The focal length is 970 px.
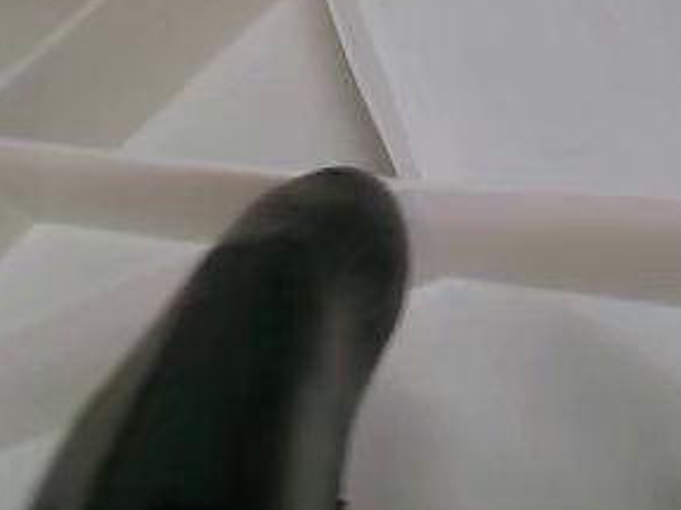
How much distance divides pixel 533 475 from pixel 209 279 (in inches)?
2.42

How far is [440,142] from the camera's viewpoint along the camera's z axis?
153mm

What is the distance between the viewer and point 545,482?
12.0cm

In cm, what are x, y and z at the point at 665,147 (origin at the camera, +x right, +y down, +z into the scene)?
(5.0, -1.7, 14.3)

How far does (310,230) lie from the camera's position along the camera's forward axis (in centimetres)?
8.6

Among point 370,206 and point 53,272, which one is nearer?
point 370,206

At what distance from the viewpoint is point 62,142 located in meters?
0.172

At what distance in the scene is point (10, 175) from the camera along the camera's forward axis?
0.546ft

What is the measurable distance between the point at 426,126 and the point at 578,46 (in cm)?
3.0

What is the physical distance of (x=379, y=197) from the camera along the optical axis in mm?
99

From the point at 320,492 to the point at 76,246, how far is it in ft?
0.335

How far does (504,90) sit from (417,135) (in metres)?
0.017

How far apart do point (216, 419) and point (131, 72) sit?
0.123 meters

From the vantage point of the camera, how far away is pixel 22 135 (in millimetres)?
171

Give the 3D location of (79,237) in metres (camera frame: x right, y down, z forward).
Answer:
(-0.043, -0.003, 0.169)

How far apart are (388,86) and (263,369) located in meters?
0.101

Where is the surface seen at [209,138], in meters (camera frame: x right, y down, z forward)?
(-0.023, -0.021, 0.175)

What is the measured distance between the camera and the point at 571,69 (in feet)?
0.511

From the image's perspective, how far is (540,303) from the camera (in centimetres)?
13.8
